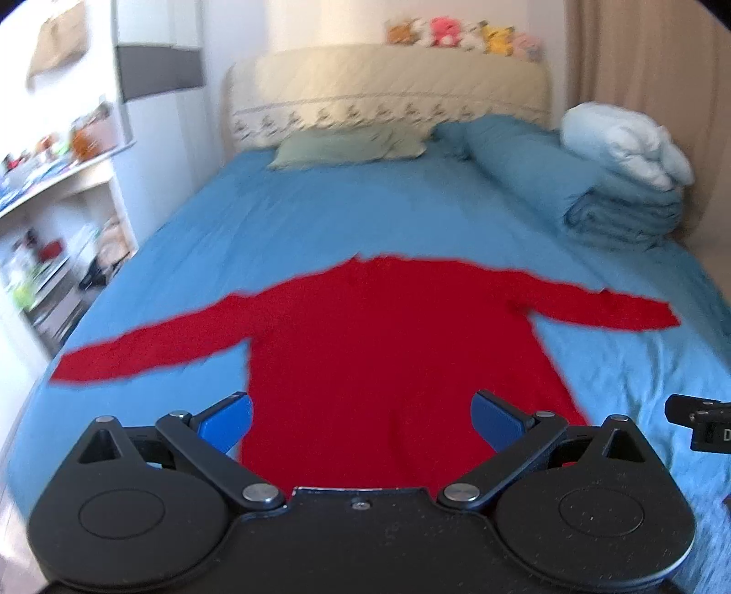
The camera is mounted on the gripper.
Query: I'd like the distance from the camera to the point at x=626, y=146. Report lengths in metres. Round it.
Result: 0.57 metres, roughly.
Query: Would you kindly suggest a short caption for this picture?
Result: Red top laid out on a bed
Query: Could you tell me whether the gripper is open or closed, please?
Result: The gripper is open, with its two blue-padded fingers well apart.
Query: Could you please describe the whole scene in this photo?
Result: A red long-sleeved garment is spread out flat on a bed with blue bedding, with black gripper parts in the foreground. A pale pillow and rolled-up bedding lie further back, and a row of plush toys sits along the top of the padded headboard. Cluttered shelves stand on the left, and a beige curtain hangs on the right.
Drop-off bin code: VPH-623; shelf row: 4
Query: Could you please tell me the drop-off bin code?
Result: VPH-623
